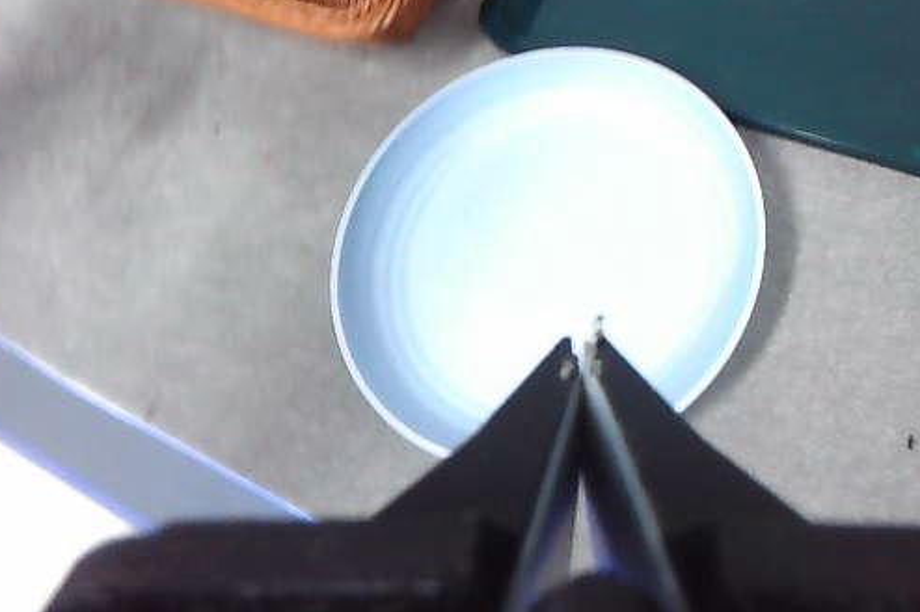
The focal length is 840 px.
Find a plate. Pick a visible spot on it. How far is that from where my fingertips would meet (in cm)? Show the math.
Where the fingertips would meet: at (589, 397), depth ≈ 12.3 cm
Plate: at (570, 188), depth ≈ 40.5 cm
Ahead = object depth - fingertip depth = 40.5 - 12.3 = 28.2 cm
Right of the fingertips ≈ -0.7 cm
Down from the fingertips ≈ -3.3 cm
Total distance = √(ahead² + right² + down²) = √(28.2² + (-0.7)² + (-3.3)²) = 28.4 cm
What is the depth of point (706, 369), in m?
0.330
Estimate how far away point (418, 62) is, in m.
0.461
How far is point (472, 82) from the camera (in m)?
0.409
